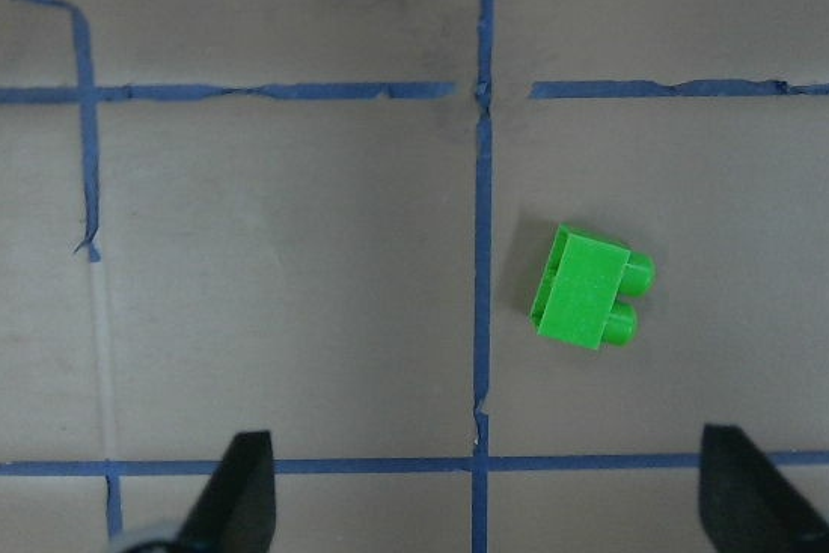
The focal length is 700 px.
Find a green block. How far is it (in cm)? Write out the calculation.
Location: (576, 311)
Endpoints: (575, 343), (610, 241)
Apparent size = sqrt((610 - 575)^2 + (343 - 241)^2) = 108 px
Physical size: about 6.3 cm
Distance = focal length * physical size / apparent size = 700 * 6.3 / 108 = 40.8 cm
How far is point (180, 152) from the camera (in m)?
0.424
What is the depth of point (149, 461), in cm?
45.2
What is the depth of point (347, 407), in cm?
44.7
